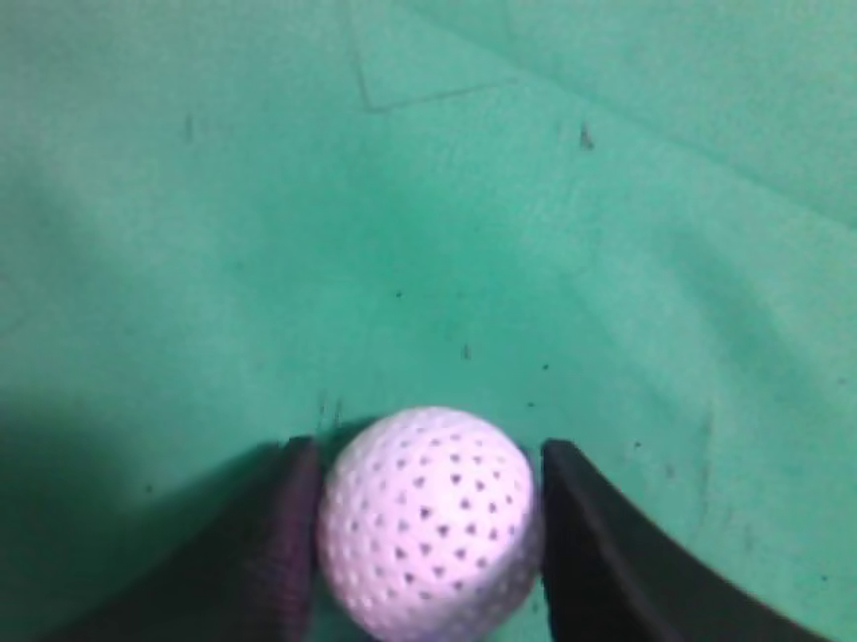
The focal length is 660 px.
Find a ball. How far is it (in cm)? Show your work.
Pixel: (429, 523)
Edges: (320, 524), (540, 524)
Apparent span = 540 − 320 = 220 px
Physical span ≈ 3.5 cm
Depth = focal length × physical span ÷ apparent span = 660 × 3.5 ÷ 220 = 10.5 cm
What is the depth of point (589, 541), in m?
0.085
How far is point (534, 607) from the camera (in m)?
0.125
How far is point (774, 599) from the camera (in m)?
0.137
